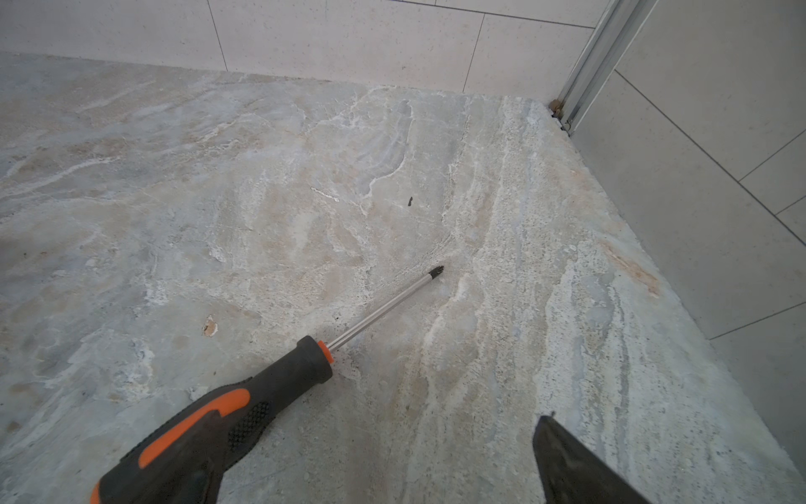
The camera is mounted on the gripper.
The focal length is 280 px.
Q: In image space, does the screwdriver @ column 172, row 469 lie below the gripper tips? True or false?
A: True
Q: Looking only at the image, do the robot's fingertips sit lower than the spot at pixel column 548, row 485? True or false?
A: False
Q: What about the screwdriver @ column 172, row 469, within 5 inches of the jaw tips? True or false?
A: True
